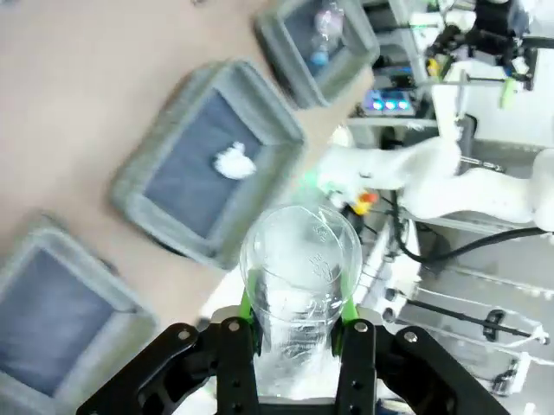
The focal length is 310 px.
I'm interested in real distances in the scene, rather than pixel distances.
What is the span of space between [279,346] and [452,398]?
2.93 inches

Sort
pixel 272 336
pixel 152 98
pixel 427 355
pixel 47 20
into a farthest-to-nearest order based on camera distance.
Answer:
pixel 152 98, pixel 47 20, pixel 272 336, pixel 427 355

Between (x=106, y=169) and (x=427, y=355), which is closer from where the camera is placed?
(x=427, y=355)

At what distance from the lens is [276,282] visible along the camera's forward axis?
126 mm

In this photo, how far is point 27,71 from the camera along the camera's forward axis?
0.297m

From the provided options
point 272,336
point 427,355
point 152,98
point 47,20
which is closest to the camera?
point 427,355

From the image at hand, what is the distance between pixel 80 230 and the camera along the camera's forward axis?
38.6 cm

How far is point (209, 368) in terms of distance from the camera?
0.338 feet

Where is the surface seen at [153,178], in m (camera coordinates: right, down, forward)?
(-0.178, -0.053, 0.440)

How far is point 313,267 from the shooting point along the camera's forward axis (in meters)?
0.125

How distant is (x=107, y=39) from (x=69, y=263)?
342 millimetres

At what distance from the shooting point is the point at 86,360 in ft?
1.219

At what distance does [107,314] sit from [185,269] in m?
0.168

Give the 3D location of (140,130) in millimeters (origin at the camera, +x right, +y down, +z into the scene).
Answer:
(-210, -132, 452)

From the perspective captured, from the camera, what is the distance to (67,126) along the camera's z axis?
0.360 m

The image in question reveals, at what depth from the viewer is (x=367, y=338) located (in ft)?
0.338

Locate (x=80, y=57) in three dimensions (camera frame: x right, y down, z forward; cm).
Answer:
(-28.4, -23.1, 36.0)

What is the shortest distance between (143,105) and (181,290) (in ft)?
1.080

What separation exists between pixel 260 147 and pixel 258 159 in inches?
1.18

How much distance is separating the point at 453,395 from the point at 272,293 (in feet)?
0.256

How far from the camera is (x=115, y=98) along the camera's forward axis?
41.5cm

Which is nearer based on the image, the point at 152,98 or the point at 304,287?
the point at 304,287

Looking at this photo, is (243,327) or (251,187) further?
(251,187)
